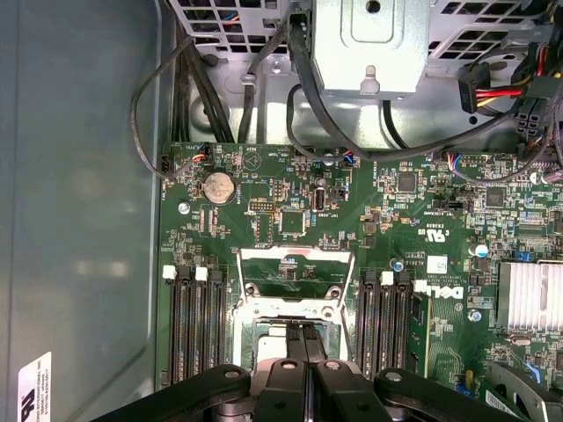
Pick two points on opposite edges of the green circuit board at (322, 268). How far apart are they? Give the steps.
True size: about 22.8 cm
Opposite edges: (159, 265), (498, 273)
Size in the image = sqrt((498 - 159)^2 + (273 - 265)^2) = 339 px
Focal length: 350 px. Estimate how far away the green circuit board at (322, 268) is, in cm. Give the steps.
Depth = focal length * true size / size in the image = 350 * 22.8 / 339 = 23.5 cm
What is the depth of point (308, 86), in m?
0.160
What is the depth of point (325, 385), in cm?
10.1
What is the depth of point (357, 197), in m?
0.232
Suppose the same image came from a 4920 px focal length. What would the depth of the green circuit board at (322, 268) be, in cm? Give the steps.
Depth = focal length * true size / size in the image = 4920 * 22.8 / 339 = 330.9 cm
